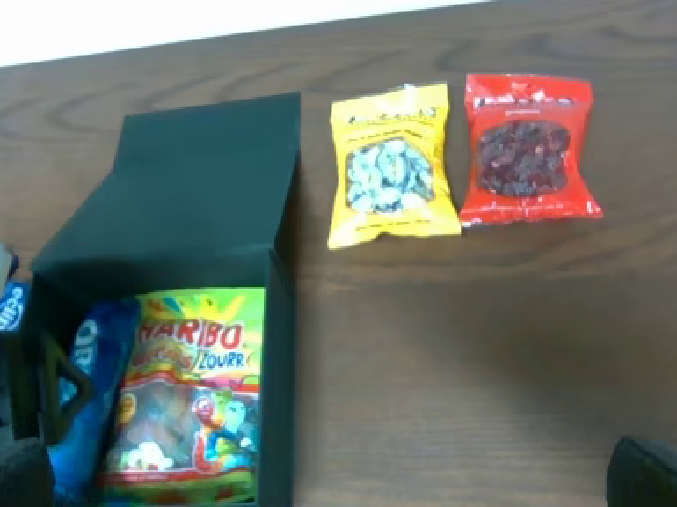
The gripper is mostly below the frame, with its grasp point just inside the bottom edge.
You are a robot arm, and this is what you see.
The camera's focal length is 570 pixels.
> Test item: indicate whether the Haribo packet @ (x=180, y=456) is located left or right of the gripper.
left
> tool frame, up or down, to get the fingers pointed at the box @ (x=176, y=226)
down
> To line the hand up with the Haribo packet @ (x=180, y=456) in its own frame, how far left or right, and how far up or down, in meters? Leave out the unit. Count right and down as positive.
(-0.105, 0.222)
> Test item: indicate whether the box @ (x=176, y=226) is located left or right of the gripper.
left
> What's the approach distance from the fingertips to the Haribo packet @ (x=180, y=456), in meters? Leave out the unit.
0.250
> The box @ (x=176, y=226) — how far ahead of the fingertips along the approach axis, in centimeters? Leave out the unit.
36.6
